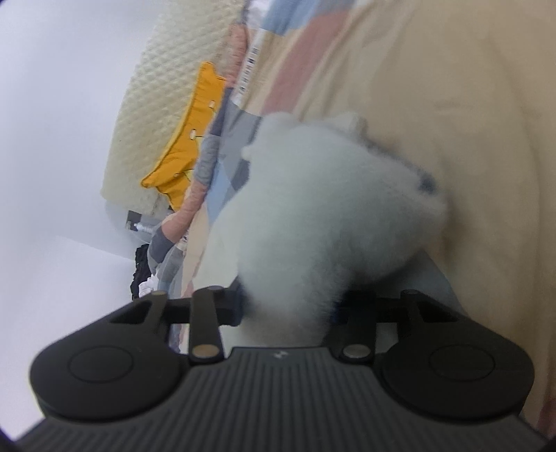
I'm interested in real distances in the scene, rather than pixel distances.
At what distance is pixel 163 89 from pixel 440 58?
1.196 meters

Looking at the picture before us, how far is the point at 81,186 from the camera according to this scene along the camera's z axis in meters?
1.212

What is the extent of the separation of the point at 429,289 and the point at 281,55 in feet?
1.942

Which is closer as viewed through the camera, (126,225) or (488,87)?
(488,87)

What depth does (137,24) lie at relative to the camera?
85.3 centimetres

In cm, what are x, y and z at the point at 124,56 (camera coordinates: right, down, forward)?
(-81.2, -79.8, 92.5)

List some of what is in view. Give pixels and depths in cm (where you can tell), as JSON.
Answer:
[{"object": "bedspread", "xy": [469, 104], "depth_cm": 11.8}, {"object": "white garment", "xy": [313, 209]}]

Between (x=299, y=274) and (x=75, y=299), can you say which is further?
(x=75, y=299)

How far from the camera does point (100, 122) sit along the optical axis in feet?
3.503

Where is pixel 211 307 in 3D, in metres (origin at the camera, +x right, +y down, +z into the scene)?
(-0.025, 0.031, 0.080)

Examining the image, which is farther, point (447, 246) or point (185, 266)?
point (185, 266)

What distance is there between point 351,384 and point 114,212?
172.4 centimetres

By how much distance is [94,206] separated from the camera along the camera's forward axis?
51.53 inches

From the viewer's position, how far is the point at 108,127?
109.5cm

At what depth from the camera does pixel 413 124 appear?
15.9 cm

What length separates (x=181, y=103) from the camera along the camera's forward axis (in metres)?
1.057

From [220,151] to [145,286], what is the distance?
0.945 meters

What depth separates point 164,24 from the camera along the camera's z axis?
839mm
